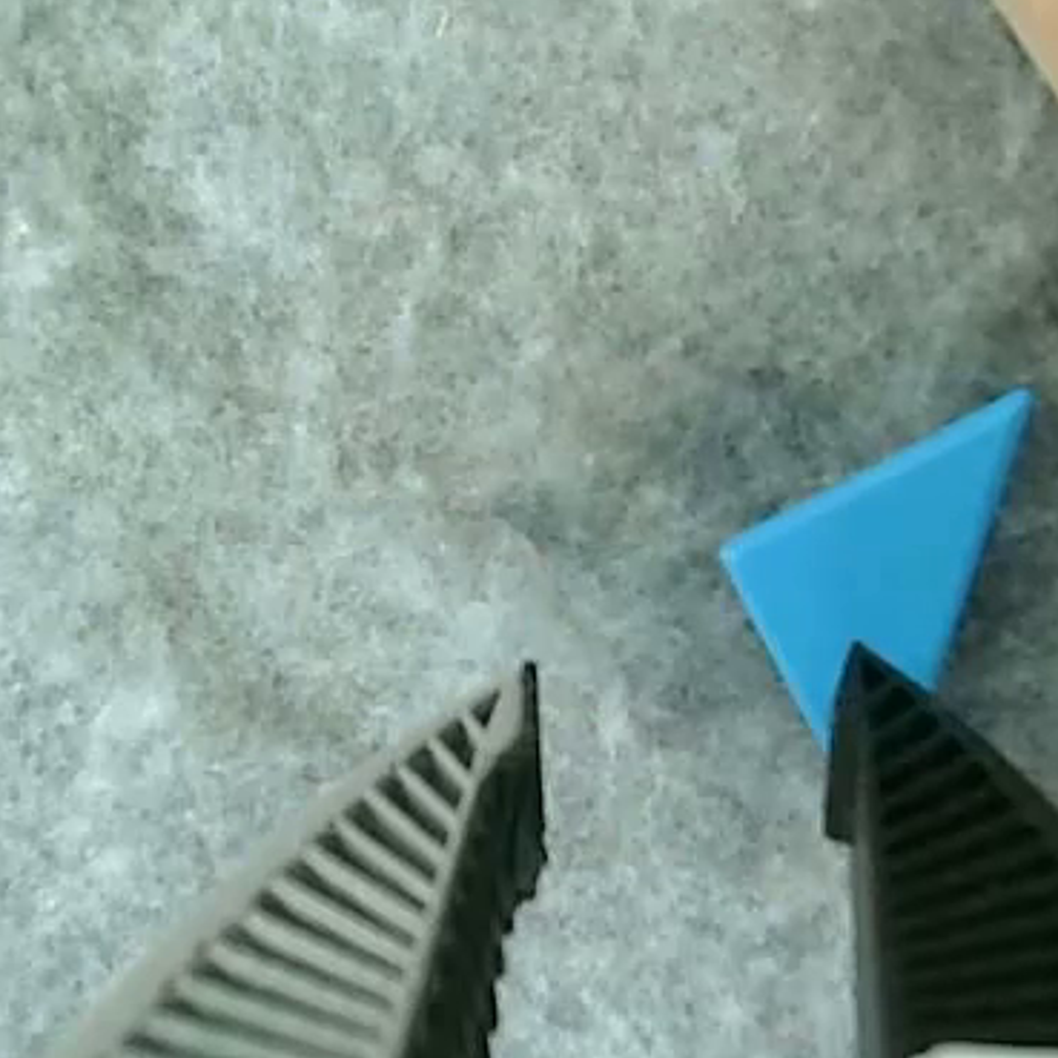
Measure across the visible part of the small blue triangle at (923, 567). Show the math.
Physical size ≈ 1.8 cm
Opposite edges: (871, 468), (955, 628)
Size in the image = √((955 - 871)² + (628 - 468)²) = 181 px
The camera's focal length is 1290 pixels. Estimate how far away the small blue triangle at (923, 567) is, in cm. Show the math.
Distance = focal length · physical size / size in the image = 1290 · 1.8 / 181 = 12.8 cm
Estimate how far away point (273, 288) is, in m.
0.148
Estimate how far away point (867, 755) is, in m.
0.113
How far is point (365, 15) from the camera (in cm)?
14.3
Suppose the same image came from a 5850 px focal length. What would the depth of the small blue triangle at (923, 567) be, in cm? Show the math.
Distance = focal length · physical size / size in the image = 5850 · 1.8 / 181 = 58.2 cm
